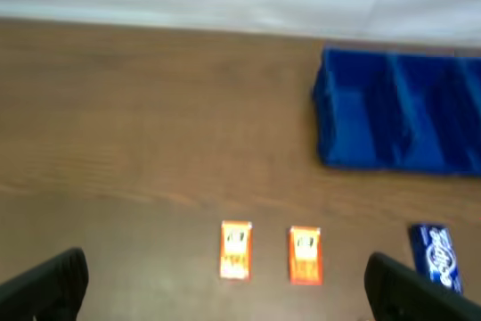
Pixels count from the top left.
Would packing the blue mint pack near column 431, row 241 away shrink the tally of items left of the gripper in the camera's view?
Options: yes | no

no

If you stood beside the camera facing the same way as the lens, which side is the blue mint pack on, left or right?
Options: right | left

right

